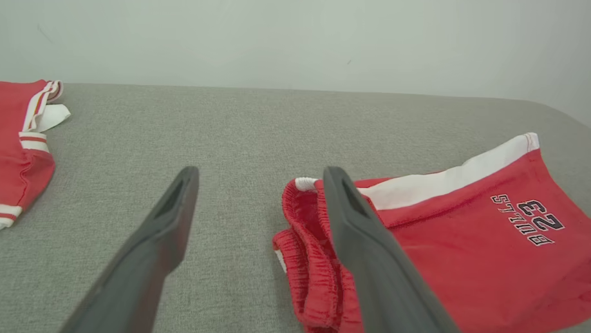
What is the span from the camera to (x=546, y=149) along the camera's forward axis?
0.458m

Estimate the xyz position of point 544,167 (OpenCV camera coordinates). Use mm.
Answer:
(256, 0, 353)

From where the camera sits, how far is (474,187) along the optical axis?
0.993 feet

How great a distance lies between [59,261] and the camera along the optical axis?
199 millimetres

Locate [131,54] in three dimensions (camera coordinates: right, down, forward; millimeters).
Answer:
(-296, -202, 529)

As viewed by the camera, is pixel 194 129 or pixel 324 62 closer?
pixel 194 129

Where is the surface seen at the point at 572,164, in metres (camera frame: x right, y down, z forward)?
(0.356, -0.003, 0.439)

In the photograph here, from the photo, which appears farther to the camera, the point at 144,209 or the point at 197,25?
the point at 197,25

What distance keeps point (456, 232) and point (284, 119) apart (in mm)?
210

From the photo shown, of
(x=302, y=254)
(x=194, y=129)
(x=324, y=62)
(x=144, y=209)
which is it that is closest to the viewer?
(x=302, y=254)

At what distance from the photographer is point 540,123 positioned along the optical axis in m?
0.540

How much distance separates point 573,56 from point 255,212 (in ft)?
3.081

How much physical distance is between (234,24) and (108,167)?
384mm

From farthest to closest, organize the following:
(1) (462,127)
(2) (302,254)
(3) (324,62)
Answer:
(3) (324,62) > (1) (462,127) > (2) (302,254)

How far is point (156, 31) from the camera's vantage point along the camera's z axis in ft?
1.696

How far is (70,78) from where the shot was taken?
52.5 cm

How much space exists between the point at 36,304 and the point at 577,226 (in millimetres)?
440

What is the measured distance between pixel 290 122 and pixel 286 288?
20.7 centimetres

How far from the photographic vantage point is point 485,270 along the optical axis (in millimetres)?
256

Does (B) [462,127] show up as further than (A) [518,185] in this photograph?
Yes

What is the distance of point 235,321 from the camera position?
0.655 ft

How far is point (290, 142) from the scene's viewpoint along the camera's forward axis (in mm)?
342

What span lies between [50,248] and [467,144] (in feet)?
1.467
